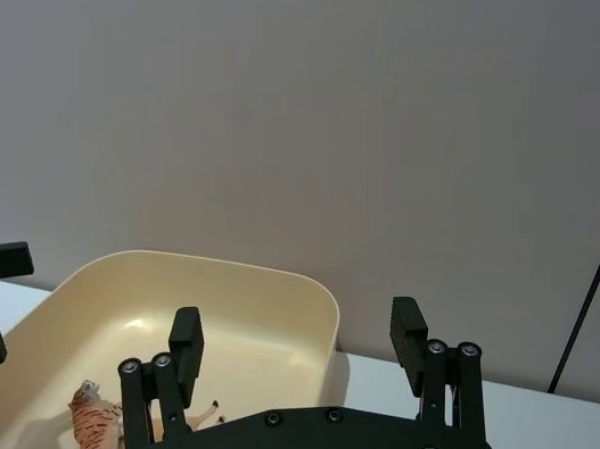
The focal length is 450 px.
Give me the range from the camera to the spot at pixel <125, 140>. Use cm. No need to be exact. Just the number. 35
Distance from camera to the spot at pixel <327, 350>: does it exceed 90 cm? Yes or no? No.
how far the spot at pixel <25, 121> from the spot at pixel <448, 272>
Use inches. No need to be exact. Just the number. 14
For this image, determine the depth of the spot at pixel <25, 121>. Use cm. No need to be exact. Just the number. 37
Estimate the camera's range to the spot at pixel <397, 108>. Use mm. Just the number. 271
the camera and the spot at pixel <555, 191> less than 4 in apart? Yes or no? No.
